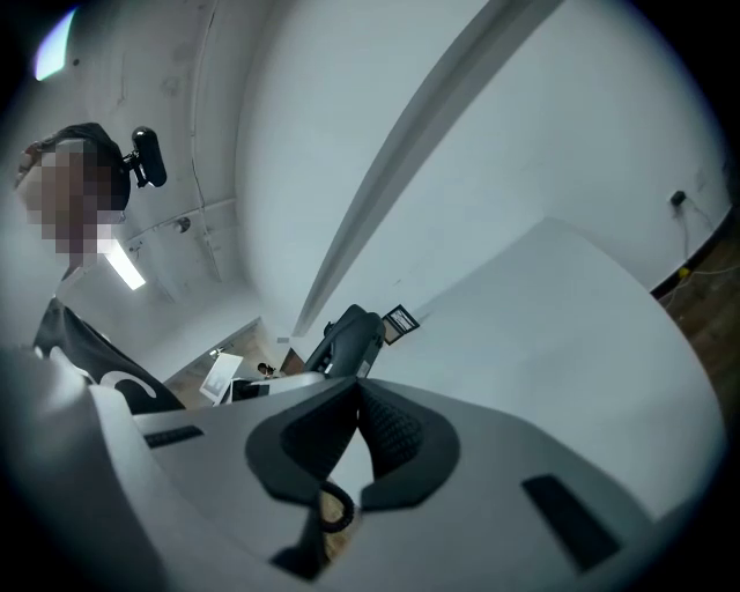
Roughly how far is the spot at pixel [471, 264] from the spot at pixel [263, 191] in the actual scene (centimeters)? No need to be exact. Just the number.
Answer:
160
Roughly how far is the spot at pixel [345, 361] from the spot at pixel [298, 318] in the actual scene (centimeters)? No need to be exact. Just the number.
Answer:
199
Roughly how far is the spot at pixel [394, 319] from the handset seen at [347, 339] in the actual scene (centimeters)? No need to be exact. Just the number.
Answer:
71
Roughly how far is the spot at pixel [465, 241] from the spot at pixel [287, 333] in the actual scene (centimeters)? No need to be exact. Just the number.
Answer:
270
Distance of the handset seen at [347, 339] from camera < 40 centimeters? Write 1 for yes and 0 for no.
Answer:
1
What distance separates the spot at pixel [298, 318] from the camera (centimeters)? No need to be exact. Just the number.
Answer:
199
